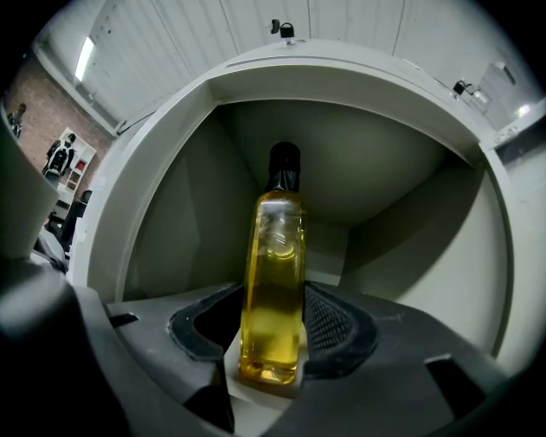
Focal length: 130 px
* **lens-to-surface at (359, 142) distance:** 4.1 inches
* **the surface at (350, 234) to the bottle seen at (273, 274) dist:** 15.4 inches
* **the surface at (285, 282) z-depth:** 3.2 inches
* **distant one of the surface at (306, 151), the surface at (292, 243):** the surface at (306, 151)
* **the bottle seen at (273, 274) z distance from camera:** 3.3 inches
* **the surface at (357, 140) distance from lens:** 4.1 inches
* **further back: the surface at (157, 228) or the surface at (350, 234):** the surface at (350, 234)
